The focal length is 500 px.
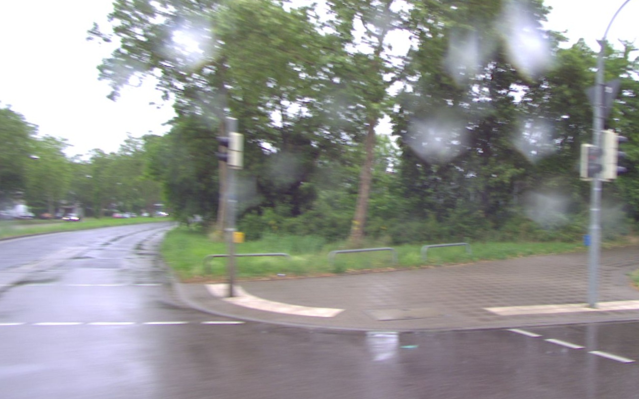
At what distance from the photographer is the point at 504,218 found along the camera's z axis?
70.9 ft

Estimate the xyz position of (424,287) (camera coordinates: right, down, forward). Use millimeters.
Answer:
(2191, 1757, 10181)

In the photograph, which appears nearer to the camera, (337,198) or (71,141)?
(337,198)

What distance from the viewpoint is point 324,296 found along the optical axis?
9358 millimetres

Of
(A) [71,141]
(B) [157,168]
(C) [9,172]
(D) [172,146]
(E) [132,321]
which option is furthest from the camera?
(A) [71,141]

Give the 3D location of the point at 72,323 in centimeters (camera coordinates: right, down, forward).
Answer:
(-328, 161, 705)

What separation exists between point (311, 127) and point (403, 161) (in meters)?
6.25

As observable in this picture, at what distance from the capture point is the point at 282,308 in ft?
27.3

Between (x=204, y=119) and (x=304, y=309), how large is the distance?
2279cm

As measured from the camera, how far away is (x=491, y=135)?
2038cm

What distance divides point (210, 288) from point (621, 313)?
7680mm

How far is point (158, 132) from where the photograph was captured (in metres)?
36.2

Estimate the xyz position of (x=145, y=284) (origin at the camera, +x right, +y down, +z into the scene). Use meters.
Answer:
(-3.69, 1.76, 11.16)

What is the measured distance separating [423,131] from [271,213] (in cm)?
867

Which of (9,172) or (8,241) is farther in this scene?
(9,172)

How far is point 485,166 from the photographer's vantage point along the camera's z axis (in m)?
19.7

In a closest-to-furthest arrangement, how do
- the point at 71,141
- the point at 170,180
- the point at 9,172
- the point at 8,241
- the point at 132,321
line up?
the point at 132,321
the point at 8,241
the point at 170,180
the point at 9,172
the point at 71,141

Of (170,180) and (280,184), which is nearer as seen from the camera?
(280,184)

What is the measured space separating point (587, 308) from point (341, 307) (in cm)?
435

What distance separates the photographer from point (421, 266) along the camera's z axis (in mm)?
13126

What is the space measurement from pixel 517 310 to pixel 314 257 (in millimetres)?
6077

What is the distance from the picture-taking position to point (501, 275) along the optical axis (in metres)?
11.9

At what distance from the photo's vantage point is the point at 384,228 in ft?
69.4
